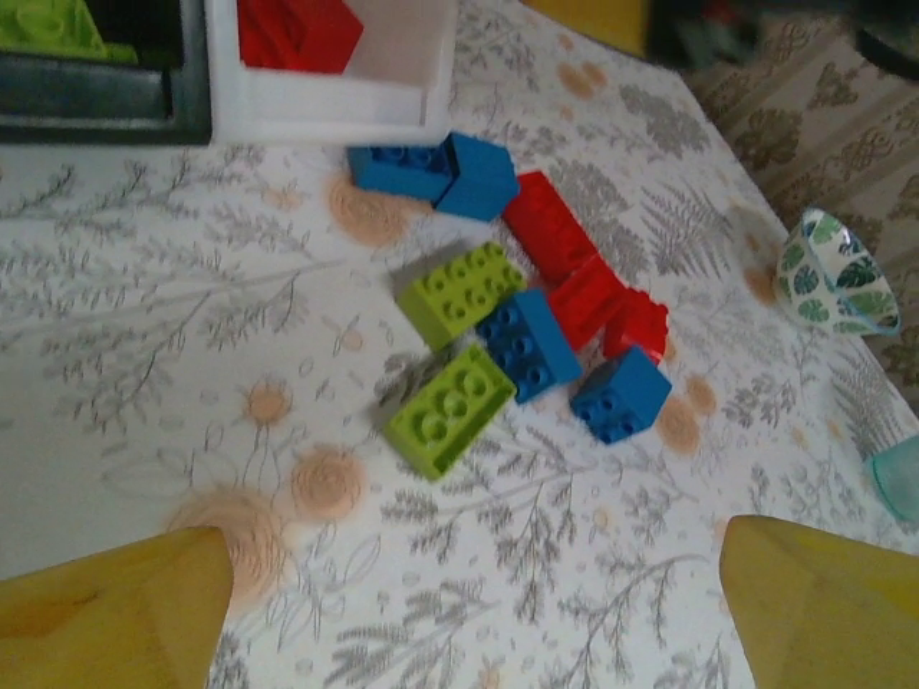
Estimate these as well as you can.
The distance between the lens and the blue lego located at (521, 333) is 27 cm.
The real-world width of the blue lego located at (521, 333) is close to 4 cm.
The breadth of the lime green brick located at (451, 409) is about 3 cm.
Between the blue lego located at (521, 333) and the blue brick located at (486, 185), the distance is 9 cm.
